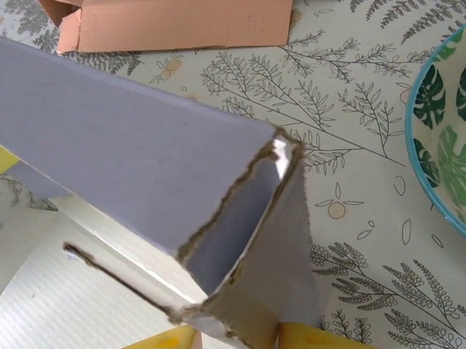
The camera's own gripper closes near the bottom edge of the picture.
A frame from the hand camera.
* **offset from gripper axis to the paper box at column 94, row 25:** left by 4.8 in, then up by 3.6 in
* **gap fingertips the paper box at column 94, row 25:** 11.9 in
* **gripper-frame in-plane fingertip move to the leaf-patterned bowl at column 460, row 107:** right by 3.9 in, then up by 2.0 in
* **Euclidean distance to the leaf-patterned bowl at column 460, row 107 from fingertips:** 5.5 in
